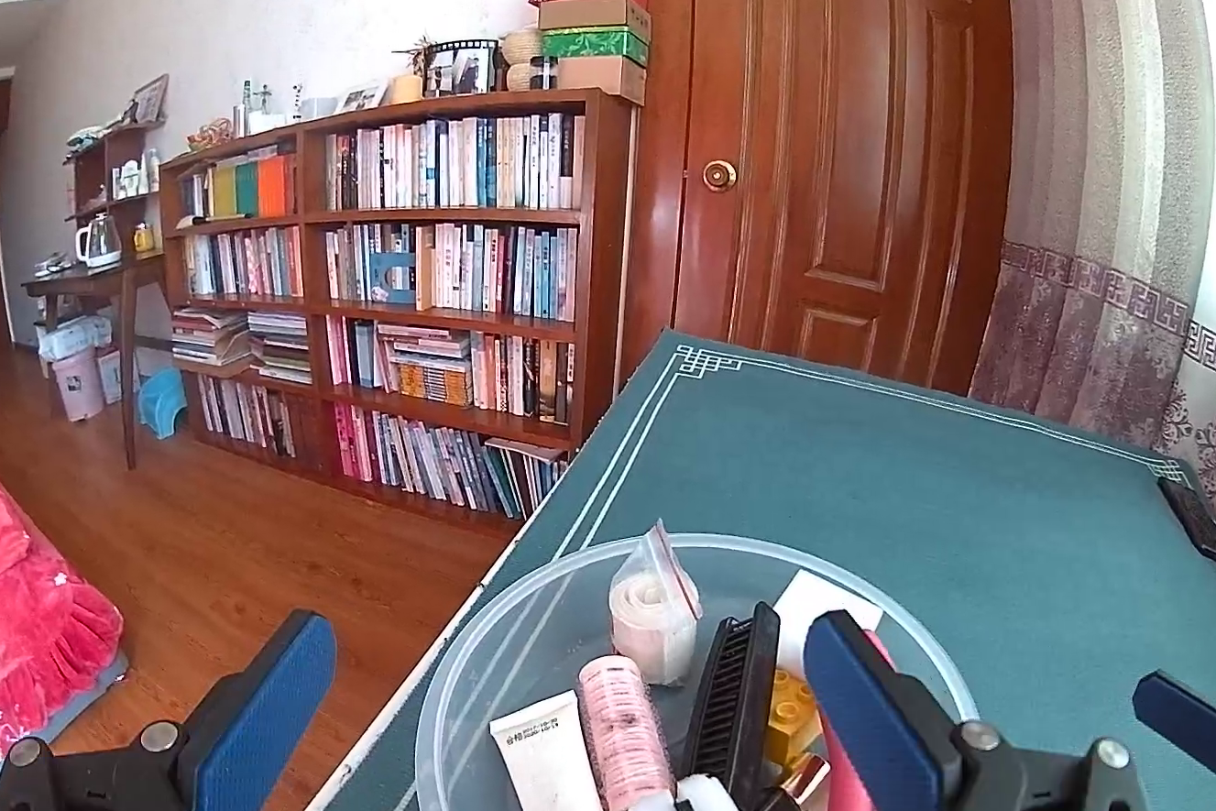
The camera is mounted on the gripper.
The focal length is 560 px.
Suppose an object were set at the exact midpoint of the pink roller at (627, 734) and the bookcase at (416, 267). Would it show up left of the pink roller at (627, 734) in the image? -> Yes.
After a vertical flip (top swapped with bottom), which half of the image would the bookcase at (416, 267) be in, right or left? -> Left.
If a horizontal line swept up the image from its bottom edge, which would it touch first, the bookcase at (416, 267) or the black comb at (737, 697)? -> The black comb.
